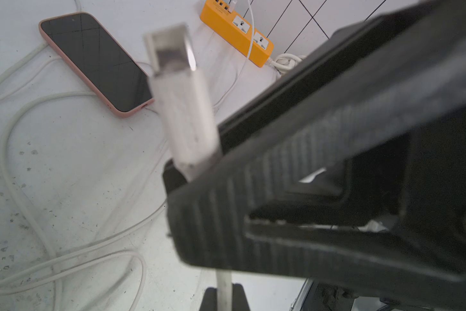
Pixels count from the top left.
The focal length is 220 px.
- What 3D move, in the hand's own frame, puts the fingertips on the pink case located at (97, 59)? Answer in a sentence.
- I'd say 15.2 cm left, 8.5 cm up and 24.5 cm forward.
